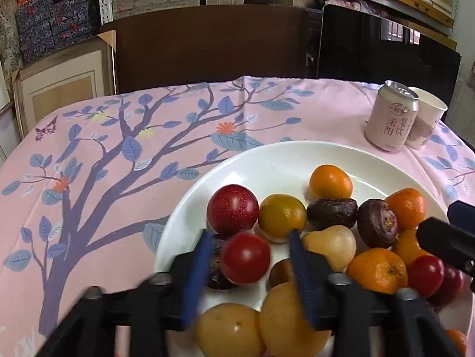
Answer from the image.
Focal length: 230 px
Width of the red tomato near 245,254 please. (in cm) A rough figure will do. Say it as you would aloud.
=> Three centimetres.
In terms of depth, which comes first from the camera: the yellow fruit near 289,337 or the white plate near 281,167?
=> The yellow fruit.
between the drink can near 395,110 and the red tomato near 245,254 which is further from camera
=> The drink can.
